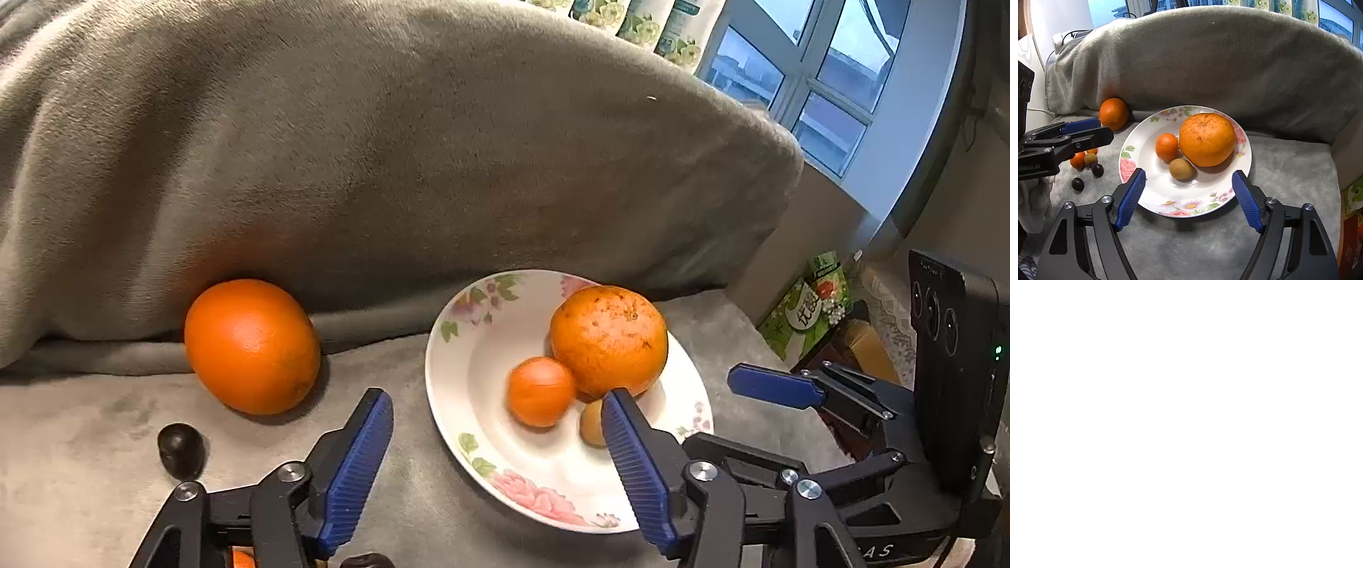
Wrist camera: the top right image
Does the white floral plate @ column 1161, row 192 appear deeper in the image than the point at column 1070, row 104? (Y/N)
N
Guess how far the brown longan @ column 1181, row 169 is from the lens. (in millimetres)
168 millimetres
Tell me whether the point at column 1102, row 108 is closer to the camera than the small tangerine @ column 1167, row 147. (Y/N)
N
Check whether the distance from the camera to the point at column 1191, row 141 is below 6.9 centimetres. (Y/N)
N
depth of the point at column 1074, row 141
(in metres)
0.094 metres
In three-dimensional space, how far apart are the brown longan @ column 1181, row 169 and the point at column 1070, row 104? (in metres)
0.372 metres
